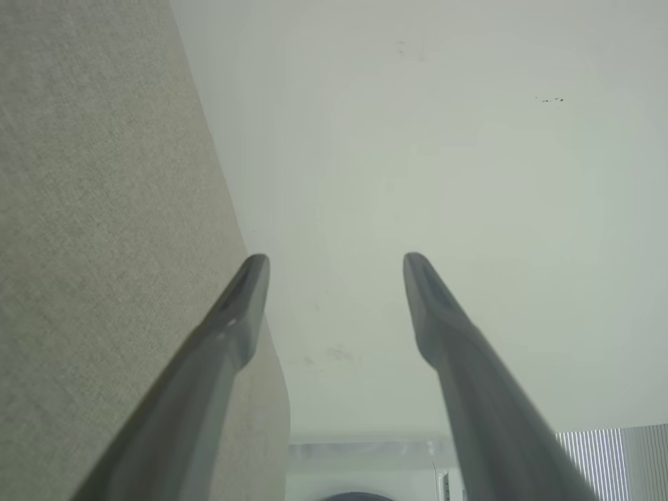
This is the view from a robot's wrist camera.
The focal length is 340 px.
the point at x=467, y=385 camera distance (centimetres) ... 6.8
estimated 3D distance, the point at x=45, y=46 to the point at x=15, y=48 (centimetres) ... 1.9
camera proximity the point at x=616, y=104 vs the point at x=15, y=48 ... point at x=15, y=48
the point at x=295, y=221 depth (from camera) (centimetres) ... 67.2
